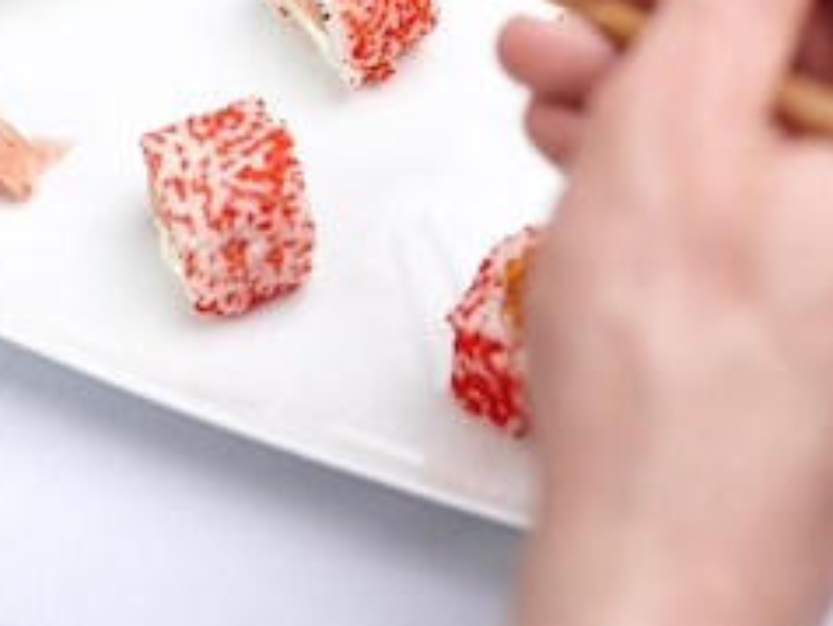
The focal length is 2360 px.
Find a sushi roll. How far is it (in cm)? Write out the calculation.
Position in the image: (229, 208)
Edges: (208, 113), (253, 306)
Span in pixels = √((253 − 208)² + (306 − 113)²) = 198 px
Real span ≈ 4.4 cm
Depth = focal length × real span / span in pixels = 2360 × 4.4 / 198 = 52.4 cm
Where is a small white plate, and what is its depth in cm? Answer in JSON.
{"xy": [145, 78], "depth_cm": 57.9}
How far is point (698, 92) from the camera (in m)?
0.417
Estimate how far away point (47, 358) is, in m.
0.531
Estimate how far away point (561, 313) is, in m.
0.422
